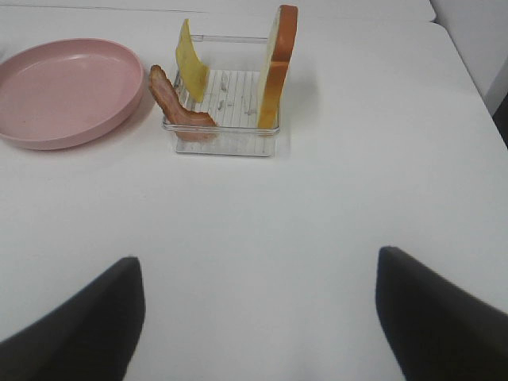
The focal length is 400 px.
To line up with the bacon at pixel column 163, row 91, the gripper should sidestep left.
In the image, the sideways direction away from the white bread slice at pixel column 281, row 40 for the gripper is left.
